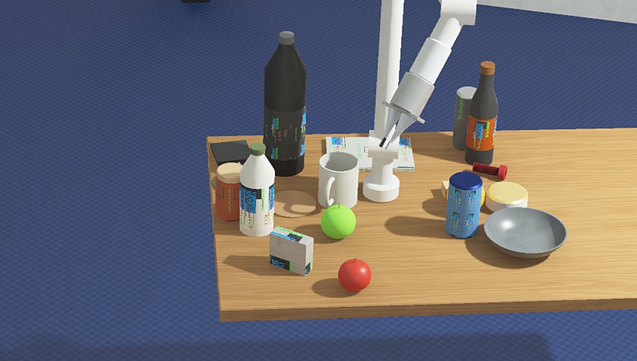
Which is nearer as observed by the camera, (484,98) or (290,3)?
(484,98)

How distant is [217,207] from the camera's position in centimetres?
328.0

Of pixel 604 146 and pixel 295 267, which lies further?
pixel 604 146

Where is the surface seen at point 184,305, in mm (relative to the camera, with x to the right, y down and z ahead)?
(-378, 352, 4612)

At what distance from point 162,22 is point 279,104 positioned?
2.842 meters

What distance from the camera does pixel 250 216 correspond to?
3.218 metres

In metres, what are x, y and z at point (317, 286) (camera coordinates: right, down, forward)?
(-0.002, 0.200, 3.107)

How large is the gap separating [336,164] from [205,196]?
1779 mm

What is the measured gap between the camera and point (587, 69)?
5.907 m

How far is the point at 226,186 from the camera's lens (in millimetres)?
3238

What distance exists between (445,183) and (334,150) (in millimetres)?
274

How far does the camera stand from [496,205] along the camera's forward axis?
10.922 feet

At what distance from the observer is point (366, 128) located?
18.027 ft

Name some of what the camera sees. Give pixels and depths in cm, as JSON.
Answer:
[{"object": "bowl", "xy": [525, 232], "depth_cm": 328.2}, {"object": "box", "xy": [291, 250], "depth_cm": 312.1}]

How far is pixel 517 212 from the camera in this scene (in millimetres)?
3294

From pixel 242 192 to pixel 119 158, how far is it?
2.131m

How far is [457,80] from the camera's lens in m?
5.805
